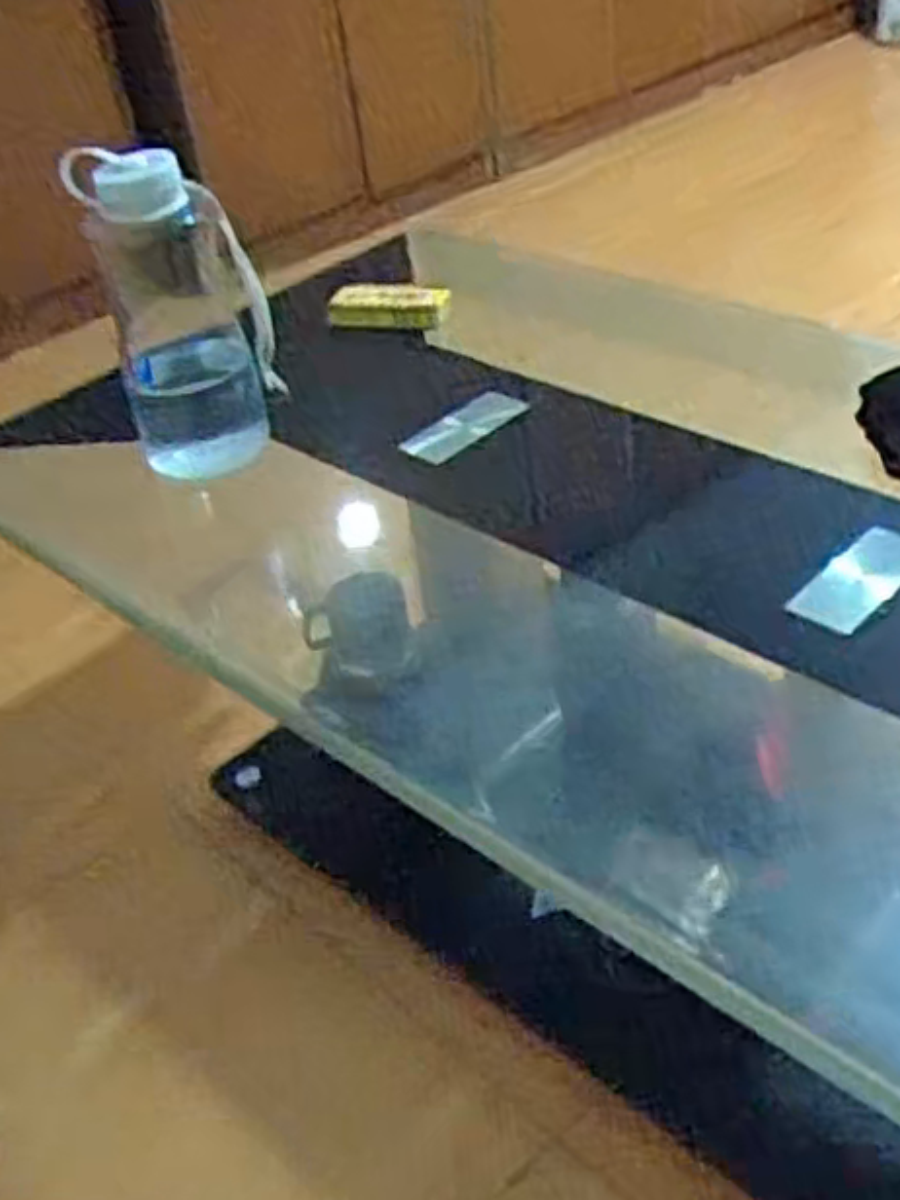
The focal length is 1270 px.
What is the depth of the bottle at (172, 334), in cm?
109.0
